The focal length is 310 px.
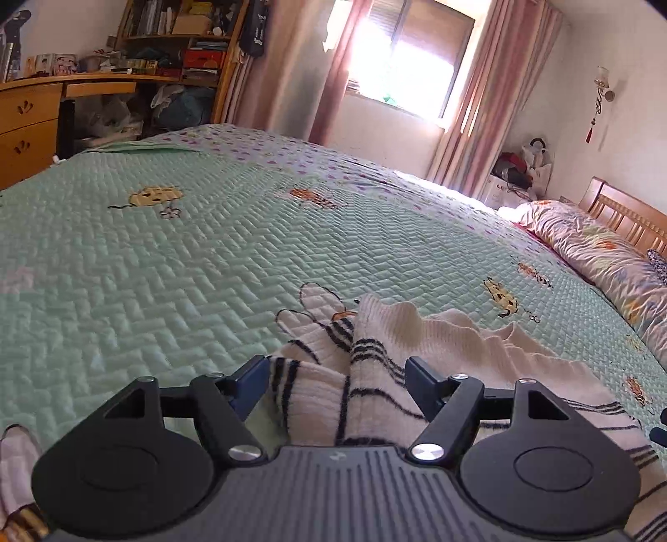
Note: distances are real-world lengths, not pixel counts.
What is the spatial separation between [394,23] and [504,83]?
4.123ft

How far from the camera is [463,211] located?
1115 millimetres

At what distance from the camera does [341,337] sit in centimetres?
25.6

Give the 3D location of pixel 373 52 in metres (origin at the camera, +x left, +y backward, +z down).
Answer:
(-0.330, -2.227, -2.138)

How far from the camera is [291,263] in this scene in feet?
1.205

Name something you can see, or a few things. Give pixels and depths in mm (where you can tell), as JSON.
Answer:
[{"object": "rolled floral duvet", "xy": [592, 246], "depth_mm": 964}, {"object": "wooden desk", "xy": [33, 117]}, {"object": "sweater", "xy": [455, 338], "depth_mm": 292}, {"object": "green quilted bedspread", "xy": [167, 259], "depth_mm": 294}]

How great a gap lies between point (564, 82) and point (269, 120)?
8.062 feet

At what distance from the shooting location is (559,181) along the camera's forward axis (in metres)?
1.862

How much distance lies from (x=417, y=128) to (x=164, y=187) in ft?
7.230

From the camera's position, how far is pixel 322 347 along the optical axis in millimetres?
245

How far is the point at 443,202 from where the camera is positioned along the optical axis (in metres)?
1.114

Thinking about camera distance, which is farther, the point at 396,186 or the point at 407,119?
the point at 407,119

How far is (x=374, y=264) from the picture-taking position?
0.433 m

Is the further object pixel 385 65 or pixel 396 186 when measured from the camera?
pixel 385 65

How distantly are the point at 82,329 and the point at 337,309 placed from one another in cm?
24.0

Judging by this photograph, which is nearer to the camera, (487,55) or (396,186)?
(396,186)

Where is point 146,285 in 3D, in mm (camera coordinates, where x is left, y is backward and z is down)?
(176, -251, -2)

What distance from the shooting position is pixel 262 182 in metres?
0.626
